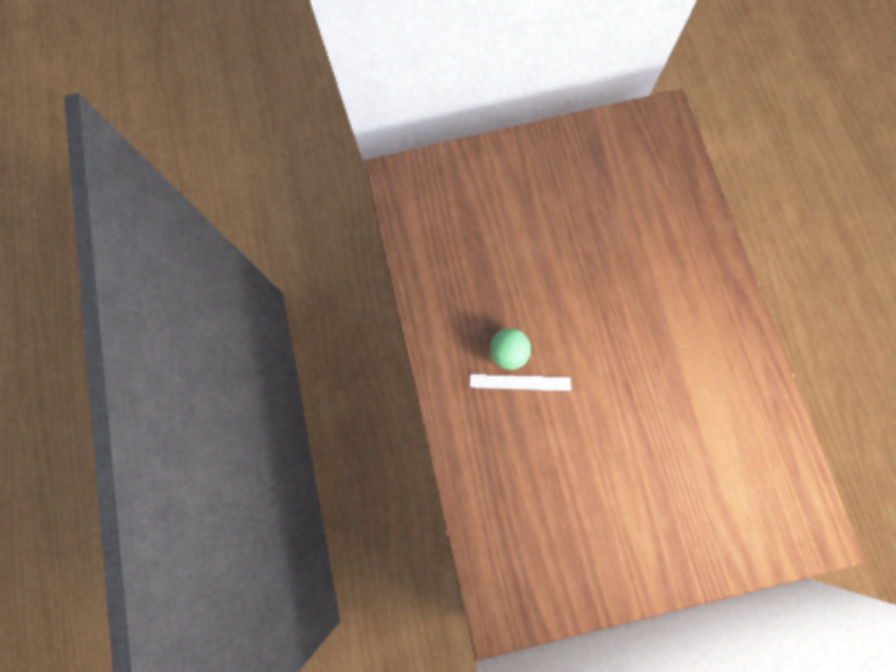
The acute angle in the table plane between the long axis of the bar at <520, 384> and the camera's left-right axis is 2 deg.
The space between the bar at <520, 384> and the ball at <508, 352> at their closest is 0.017m.
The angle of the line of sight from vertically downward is 14 deg.
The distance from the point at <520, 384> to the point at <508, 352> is 0.077m.
